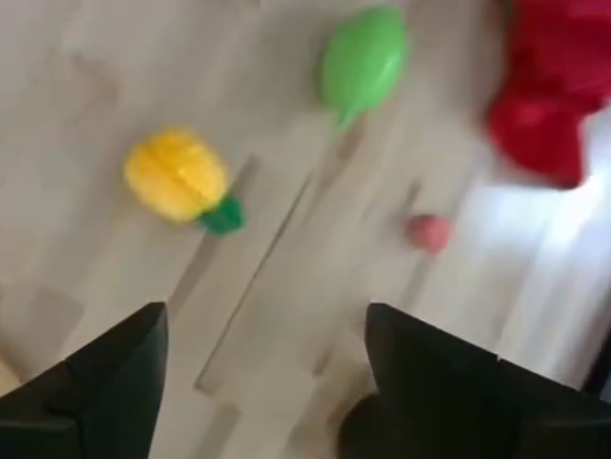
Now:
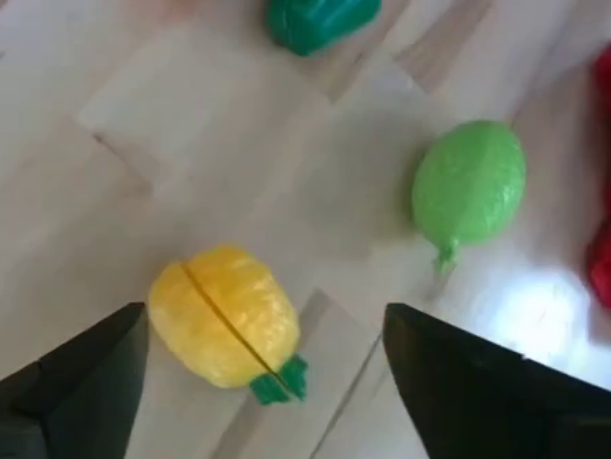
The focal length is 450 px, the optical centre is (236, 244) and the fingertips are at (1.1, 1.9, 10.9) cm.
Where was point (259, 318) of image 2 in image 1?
[195, 172]
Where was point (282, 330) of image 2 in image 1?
[213, 177]
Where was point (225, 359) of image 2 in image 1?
[177, 201]
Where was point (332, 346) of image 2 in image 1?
[268, 193]
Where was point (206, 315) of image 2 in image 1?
[160, 173]
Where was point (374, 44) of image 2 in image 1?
out of view
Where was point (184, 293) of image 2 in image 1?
[145, 162]
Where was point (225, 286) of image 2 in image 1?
[171, 153]
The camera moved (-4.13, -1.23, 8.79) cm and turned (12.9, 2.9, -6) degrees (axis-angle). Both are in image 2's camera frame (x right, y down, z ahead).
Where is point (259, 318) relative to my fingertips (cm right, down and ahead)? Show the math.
Same point in image 1: (195, 172)
Lens distortion: small
Without the rotation = (195, 172) rotated by (-12.9, -2.9, 6) degrees = (175, 269)
Shift in x = 175 - 259 = -84 px
Pixels from centre = 175 - 236 = -61 px
Depth = (focal length * move right - pixels from centre * move ahead) / shift = (450 * (-4.13) - (-61) * 8.79) / (-84) = (-1858.5 - (-536.19)) / (-84) = -1322.31 / (-84) = 15.7 cm
Right of the camera = (x - centre x) * depth / focal length = (259 - 236) * 15.7 / 450 = 0.8 cm
Down from the camera = (y - centre y) * depth / focal length = (318 - 244) * 15.7 / 450 = 2.6 cm
From the fingertips = (right, down, depth) - fingertips = (0.8, 2.6, 15.7) - (1.1, 1.9, 10.9) = (-0.3, 0.7, 4.8) cm
Between the fingers? no
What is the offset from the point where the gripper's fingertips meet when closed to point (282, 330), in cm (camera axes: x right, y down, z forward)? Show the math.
Same point in image 1: (213, 177)
Lens distortion: small
Without the rotation = (213, 177) rotated by (-12.9, -2.9, 6) degrees = (192, 275)
Shift in x = 192 - 282 = -90 px
Pixels from centre = 192 - 236 = -44 px
Depth = (focal length * move right - pixels from centre * move ahead) / shift = (450 * (-4.13) - (-44) * 8.79) / (-90) = (-1858.5 - (-386.76)) / (-90) = -1471.74 / (-90) = 16.4 cm
Right of the camera = (x - centre x) * depth / focal length = (282 - 236) * 16.4 / 450 = 1.7 cm
Down from the camera = (y - centre y) * depth / focal length = (330 - 244) * 16.4 / 450 = 3.1 cm
From the fingertips = (right, down, depth) - fingertips = (1.7, 3.1, 16.4) - (1.1, 1.9, 10.9) = (0.6, 1.2, 5.5) cm
Between the fingers? no
